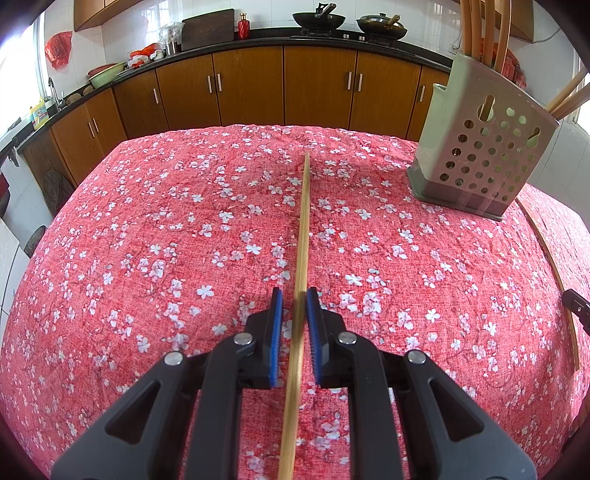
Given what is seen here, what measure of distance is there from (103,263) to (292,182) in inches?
7.39

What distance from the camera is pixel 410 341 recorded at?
4.47 inches

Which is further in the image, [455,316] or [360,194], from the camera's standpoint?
[360,194]

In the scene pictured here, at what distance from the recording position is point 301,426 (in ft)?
0.283

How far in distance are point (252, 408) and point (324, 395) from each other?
0.123ft

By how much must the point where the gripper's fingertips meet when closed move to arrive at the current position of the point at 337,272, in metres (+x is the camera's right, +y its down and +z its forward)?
(0.028, -0.014, 0.014)

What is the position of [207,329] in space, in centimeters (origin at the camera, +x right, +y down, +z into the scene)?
(-5.0, 5.1, 11.8)

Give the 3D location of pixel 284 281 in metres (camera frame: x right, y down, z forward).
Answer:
(-0.006, 0.025, 0.140)

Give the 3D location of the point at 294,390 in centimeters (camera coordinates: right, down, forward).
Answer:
(0.0, 7.5, 9.6)

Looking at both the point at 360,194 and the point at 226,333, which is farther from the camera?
the point at 360,194

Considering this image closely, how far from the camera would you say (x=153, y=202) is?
0.617ft

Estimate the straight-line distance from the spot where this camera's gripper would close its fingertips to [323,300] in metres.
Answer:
0.018

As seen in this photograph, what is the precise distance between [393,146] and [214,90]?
1209 mm

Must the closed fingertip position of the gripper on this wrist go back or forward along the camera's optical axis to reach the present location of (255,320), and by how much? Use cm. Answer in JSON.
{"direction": "back", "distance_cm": 3.9}

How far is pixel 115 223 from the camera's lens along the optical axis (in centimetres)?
17.0

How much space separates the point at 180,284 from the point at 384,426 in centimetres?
13.8

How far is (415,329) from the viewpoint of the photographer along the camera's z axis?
0.118 meters

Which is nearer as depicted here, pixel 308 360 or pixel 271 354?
pixel 271 354

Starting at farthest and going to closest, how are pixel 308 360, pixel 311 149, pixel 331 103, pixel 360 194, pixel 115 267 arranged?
pixel 331 103 → pixel 311 149 → pixel 360 194 → pixel 115 267 → pixel 308 360

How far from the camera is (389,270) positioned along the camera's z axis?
0.478ft

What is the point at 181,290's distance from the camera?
0.437ft

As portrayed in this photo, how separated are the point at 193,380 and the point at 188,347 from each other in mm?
57

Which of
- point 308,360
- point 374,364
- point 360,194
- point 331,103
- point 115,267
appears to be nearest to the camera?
point 374,364

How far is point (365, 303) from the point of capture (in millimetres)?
131

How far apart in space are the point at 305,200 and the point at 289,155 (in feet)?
0.268

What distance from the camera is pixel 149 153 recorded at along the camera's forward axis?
25.3 cm

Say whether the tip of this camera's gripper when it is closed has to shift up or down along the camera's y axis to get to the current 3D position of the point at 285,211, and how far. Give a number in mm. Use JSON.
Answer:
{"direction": "up", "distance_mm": 59}
